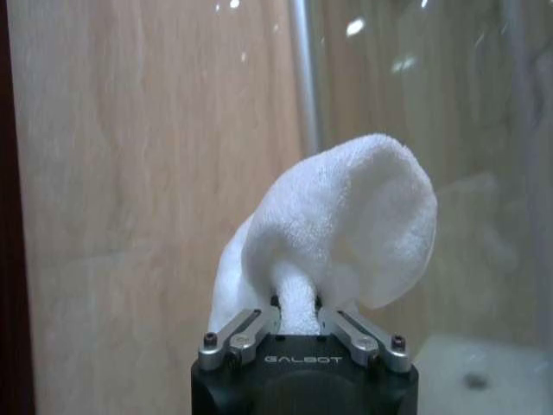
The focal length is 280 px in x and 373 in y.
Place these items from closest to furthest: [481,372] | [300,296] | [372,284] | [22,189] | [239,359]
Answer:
[239,359] → [300,296] → [372,284] → [22,189] → [481,372]

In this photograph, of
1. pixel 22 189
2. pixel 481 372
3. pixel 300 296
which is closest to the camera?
pixel 300 296

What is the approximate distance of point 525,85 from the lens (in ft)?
1.365

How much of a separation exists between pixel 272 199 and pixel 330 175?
0.040m

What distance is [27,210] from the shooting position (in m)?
0.297

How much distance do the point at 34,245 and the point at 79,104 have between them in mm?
131

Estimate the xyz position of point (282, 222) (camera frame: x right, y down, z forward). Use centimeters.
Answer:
(0.1, 0.6, 17.9)

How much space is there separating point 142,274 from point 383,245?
310mm

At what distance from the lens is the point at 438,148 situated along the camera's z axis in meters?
0.499

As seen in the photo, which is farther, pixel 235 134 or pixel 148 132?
pixel 235 134

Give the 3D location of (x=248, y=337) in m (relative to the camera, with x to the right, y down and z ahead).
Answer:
(-0.016, 0.047, 0.139)

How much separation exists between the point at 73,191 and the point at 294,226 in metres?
0.292

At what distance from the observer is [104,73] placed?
1.182ft

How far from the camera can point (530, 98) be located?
413 millimetres

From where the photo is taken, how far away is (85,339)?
32.3 centimetres

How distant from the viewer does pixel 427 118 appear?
1.669 ft

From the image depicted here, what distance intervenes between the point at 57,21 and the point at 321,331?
0.395m

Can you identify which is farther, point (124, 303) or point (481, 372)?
point (481, 372)

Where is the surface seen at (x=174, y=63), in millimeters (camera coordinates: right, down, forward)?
(-162, -166, 428)

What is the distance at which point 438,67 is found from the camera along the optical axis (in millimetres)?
493

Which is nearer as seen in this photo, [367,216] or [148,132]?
[367,216]

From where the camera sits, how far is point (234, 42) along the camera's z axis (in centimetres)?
51.5

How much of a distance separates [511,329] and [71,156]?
2.111ft
